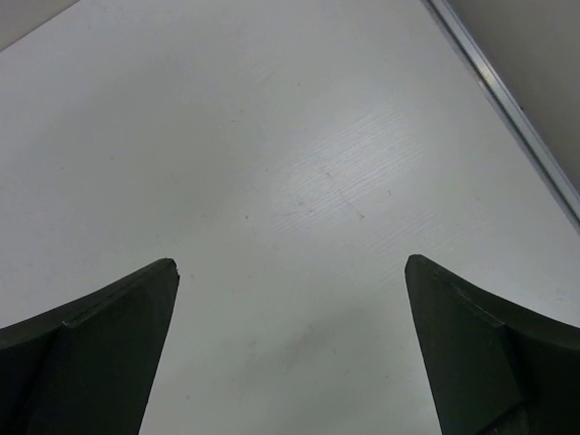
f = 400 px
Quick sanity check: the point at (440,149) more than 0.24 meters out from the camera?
yes
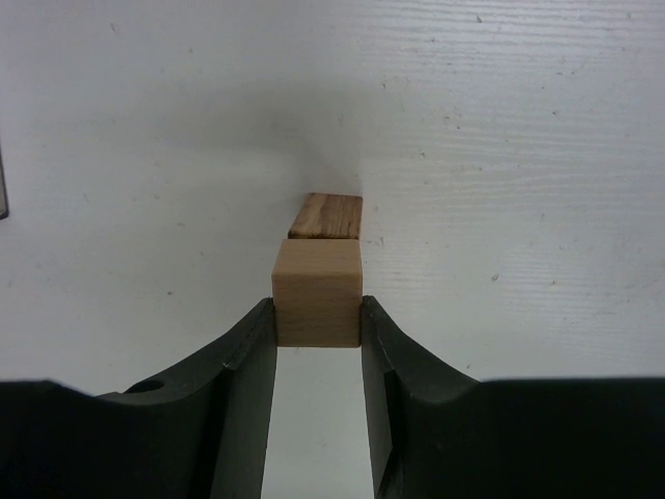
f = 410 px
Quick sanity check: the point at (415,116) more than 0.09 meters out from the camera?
yes
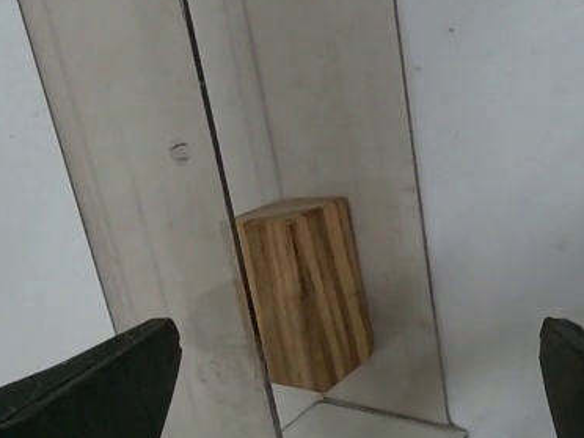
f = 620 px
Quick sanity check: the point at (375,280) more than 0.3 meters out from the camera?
no
